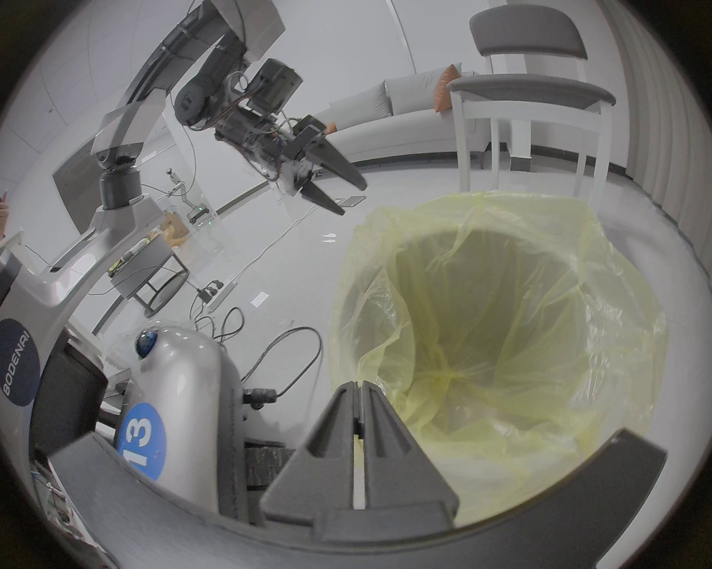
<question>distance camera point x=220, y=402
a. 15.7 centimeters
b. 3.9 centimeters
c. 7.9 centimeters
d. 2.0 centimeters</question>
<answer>a</answer>
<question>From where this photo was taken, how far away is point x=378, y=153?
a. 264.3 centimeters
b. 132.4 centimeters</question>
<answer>b</answer>
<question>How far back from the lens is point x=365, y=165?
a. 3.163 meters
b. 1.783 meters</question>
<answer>b</answer>
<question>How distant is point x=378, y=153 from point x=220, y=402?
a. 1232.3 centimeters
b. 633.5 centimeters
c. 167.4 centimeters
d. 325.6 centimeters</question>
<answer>c</answer>
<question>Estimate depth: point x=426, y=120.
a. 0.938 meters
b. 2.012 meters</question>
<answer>a</answer>
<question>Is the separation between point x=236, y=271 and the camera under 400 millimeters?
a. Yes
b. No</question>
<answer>b</answer>
